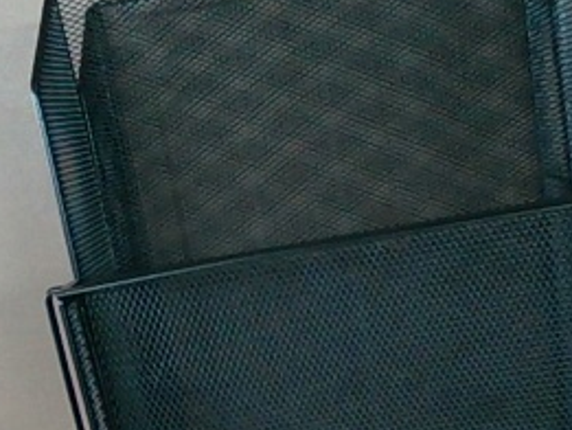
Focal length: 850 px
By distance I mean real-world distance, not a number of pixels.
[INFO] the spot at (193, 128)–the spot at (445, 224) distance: 7.8 inches
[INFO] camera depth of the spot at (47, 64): 15.3 inches
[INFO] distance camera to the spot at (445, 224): 13.7 inches
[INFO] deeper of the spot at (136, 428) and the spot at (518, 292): the spot at (518, 292)
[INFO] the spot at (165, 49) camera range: 19.4 inches
